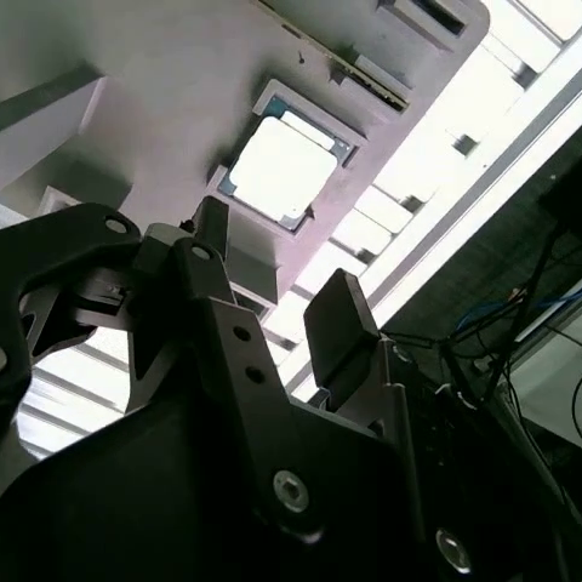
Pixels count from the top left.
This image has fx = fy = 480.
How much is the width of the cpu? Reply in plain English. About 4 centimetres across.
